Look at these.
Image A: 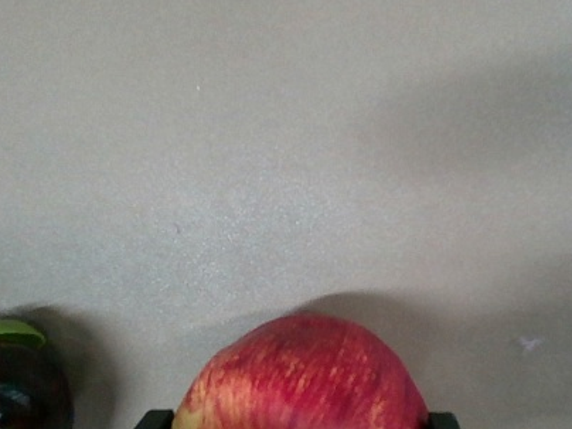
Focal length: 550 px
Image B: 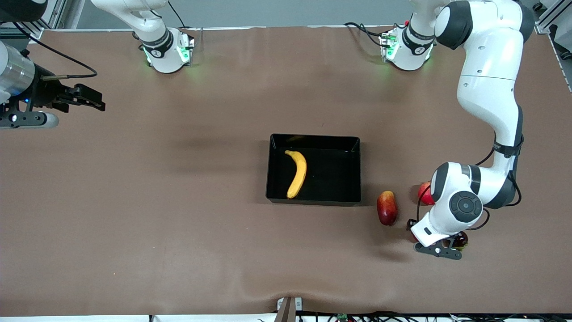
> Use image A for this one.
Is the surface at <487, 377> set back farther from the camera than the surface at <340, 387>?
yes
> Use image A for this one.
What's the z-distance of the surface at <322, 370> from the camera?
132 mm
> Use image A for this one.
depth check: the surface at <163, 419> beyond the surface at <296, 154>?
no
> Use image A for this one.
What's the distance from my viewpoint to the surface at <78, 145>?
205 mm
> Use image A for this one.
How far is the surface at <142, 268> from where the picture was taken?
201 mm
